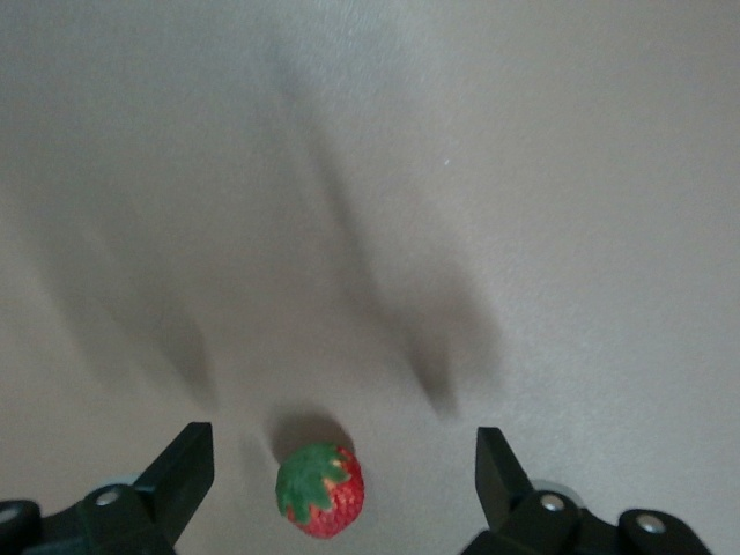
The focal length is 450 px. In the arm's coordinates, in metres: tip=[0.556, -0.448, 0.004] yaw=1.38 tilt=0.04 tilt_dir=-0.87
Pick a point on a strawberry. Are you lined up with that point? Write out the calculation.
Strawberry: at (319, 488)
Going straight down, the gripper lands at: (345, 451)
Error right in the image ≈ -0.008 m
Error up in the image ≈ -0.006 m
Image right, in the arm's axes = (cos(yaw), sin(yaw)) = (cos(1.38), sin(1.38)) = (0.190, 0.982)
Image up, in the arm's axes = (-sin(yaw), cos(yaw)) = (-0.982, 0.190)
Move = error right × image right + error up × image up = -0.008 × (0.190, 0.982) + (-0.006) × (-0.982, 0.190) = (0.004, -0.009) m
Goal = tip + move = (0.556, -0.448) + (0.004, -0.009) = (0.560, -0.457) m
Distance to move = √(0.004² + (-0.009)²) = 0.010 m
Lined up (within 0.02 m)? 0.010 < 0.02, so yes
